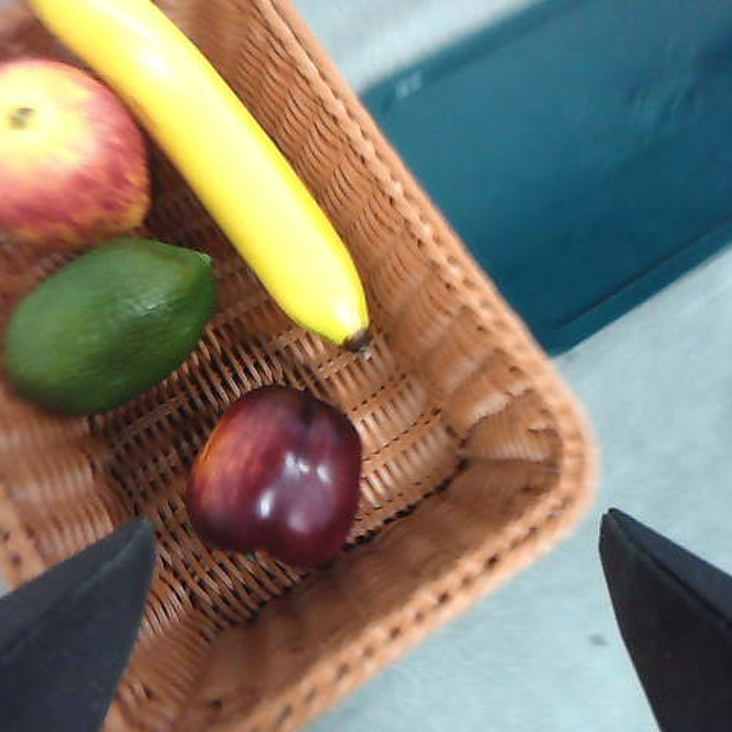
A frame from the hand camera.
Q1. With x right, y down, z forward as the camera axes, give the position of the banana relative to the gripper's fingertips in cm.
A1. [-9.9, -15.7, 14.6]

